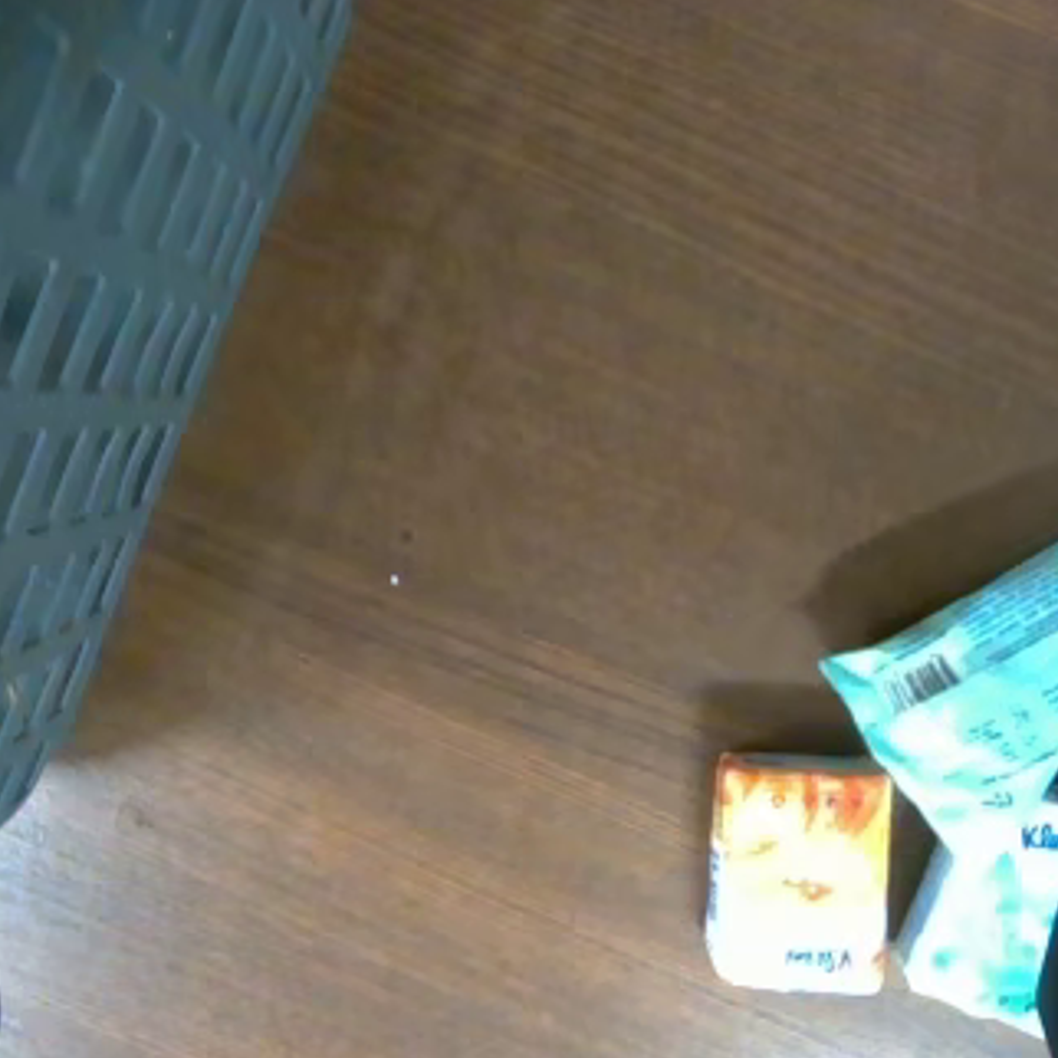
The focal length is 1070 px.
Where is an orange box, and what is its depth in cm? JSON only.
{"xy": [803, 809], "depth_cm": 34.3}
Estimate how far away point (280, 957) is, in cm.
39.3
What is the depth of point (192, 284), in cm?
31.2
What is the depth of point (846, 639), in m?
0.362
